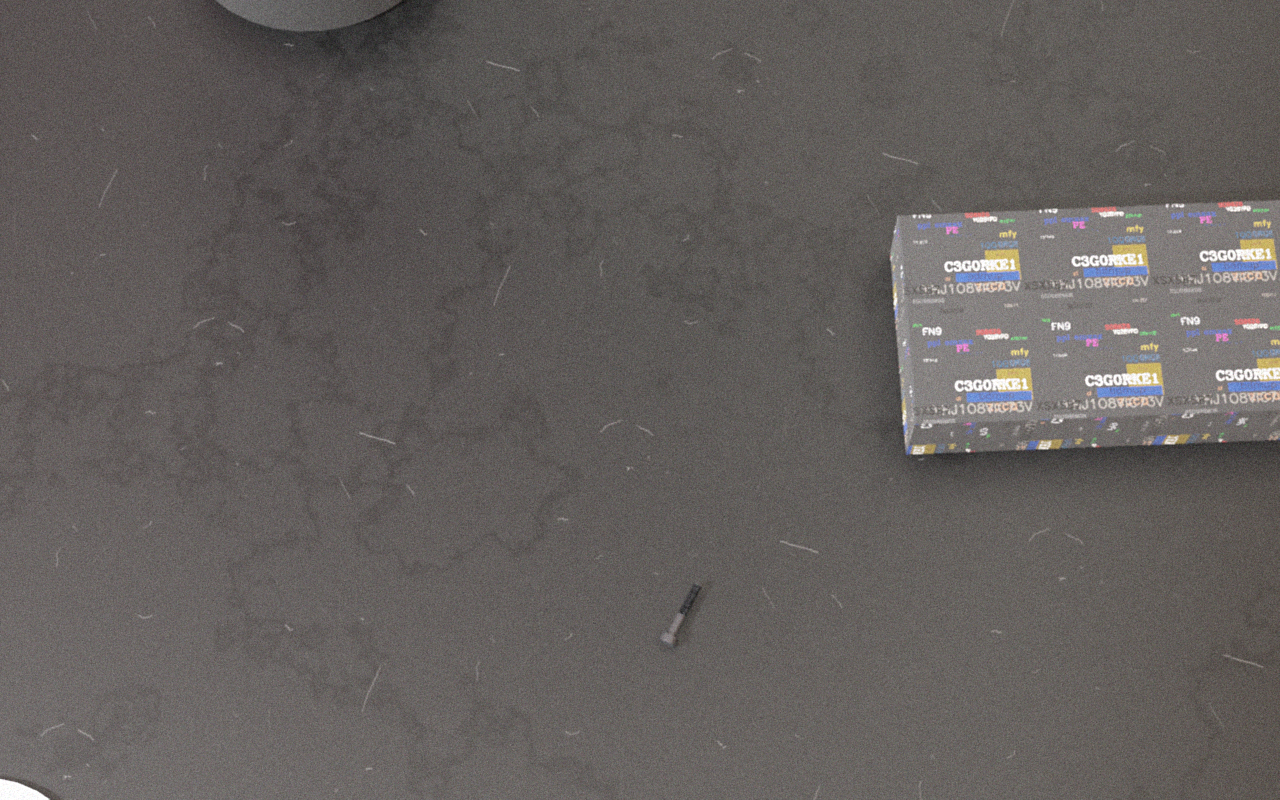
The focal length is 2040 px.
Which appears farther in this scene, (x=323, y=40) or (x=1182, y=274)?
(x=323, y=40)

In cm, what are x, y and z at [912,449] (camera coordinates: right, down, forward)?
(11.1, 2.0, 82.8)

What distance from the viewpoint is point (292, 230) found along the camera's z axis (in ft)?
2.881

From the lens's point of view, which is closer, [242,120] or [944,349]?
[944,349]

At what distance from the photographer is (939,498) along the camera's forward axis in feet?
2.717

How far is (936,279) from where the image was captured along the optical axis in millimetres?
819

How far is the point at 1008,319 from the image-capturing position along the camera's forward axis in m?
0.812

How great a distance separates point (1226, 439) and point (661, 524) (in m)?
0.232

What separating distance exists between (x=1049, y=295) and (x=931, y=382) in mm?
61

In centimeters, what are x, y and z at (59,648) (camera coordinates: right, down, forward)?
(-23.3, 10.0, 81.9)

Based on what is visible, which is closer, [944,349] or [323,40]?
[944,349]

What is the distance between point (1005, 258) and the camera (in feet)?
2.692

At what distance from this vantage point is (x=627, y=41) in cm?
90.4

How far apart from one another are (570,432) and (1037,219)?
8.23 inches

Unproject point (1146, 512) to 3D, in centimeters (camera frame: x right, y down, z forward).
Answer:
(20.4, 4.5, 82.3)

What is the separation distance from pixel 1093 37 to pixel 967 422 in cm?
20.7

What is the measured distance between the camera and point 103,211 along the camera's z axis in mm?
884

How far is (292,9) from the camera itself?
2.916ft

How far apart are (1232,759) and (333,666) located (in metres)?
0.354

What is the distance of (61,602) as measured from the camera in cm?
82.5

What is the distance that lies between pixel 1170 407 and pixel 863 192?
164 millimetres
